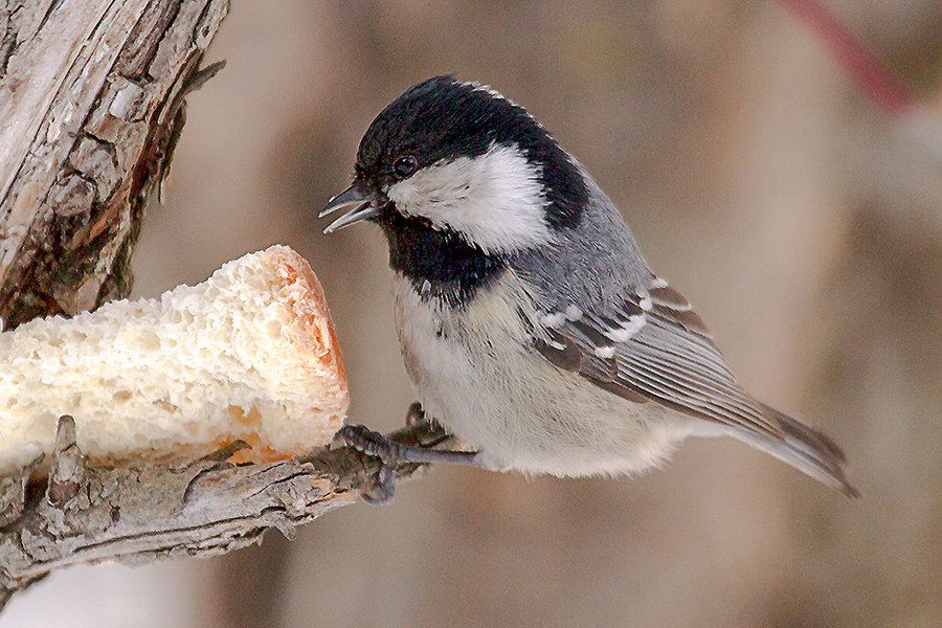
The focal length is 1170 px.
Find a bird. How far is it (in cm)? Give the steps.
Position in the image: (537, 306)
Opposite edges: (365, 134), (855, 494)
Span in the image = sqrt((855 - 365)^2 + (494 - 134)^2) = 608 px
Physical span: about 9.2 cm
Depth = focal length * physical span / span in the image = 1170 * 9.2 / 608 = 17.7 cm
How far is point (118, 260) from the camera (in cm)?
16.2
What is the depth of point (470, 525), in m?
0.249
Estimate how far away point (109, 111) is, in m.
0.150
